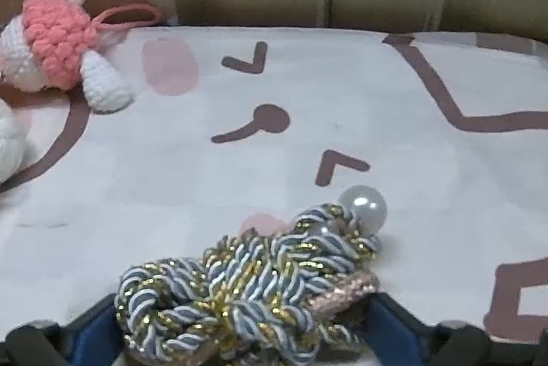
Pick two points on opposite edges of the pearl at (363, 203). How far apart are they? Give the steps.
True size ≈ 1.9 cm
Edge pixels: (351, 187), (381, 226)
Apparent size = √((381 - 351)² + (226 - 187)²) = 49 px
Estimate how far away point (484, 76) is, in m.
0.241
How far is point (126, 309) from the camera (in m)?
0.122
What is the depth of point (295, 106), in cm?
23.2
